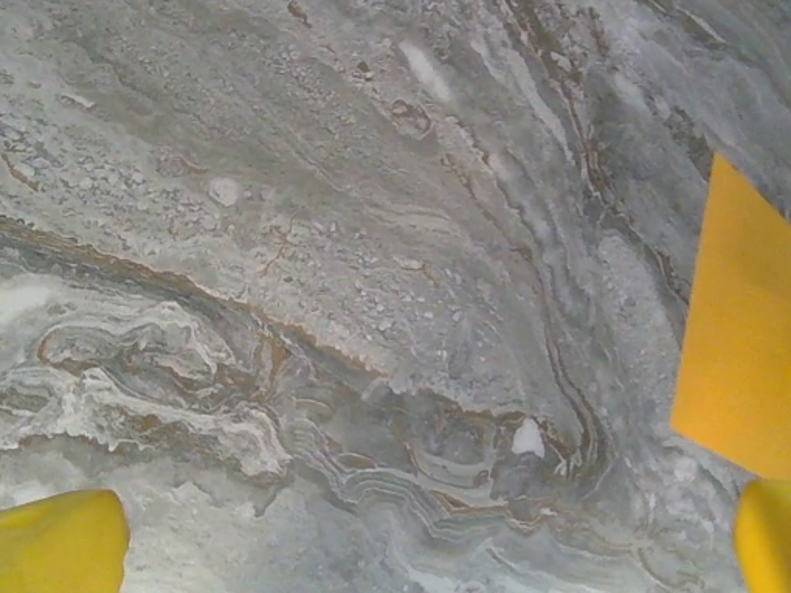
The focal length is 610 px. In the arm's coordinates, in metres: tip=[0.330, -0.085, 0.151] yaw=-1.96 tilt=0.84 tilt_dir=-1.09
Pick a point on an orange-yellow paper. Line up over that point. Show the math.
Orange-yellow paper: pixel (745, 404)
Where the gripper would land: (188, 446)
Error right in the image ≈ 0.362 m
Error up in the image ≈ 0.007 m
Image right, in the arm's axes = (cos(yaw), sin(yaw)) = (cos(-1.96), sin(-1.96)) = (-0.379, -0.925)
Image up, in the arm's axes = (-sin(yaw), cos(yaw)) = (0.925, -0.379)
Move = error right · image right + error up · image up = 0.362 · (-0.379, -0.925) + 0.007 · (0.925, -0.379) = (-0.131, -0.338) m
Goal = tip + move = (0.330, -0.085) + (-0.131, -0.338) = (0.199, -0.423) m
Length of the move = √((-0.131)² + (-0.338)²) = 0.362 m
Lined up before moving (within 0.02 m)? 0.362 ≥ 0.02, so no
